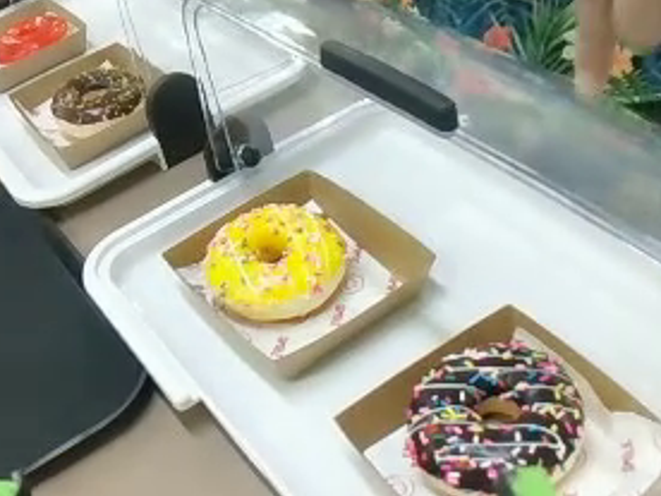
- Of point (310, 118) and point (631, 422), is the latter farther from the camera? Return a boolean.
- False
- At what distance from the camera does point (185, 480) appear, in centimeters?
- About 48.3 cm from the camera.
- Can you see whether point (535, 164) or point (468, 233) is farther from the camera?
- Point (468, 233) lies farther out.
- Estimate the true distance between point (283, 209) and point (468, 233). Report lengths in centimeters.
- That's roughly 12.9 cm.
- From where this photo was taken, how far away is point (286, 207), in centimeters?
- That's 58.8 cm.
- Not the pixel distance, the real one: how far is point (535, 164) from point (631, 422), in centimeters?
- Around 16.8 cm.
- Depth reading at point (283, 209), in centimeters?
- 58.6 cm, roughly.
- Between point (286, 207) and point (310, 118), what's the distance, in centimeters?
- approx 12.0 cm
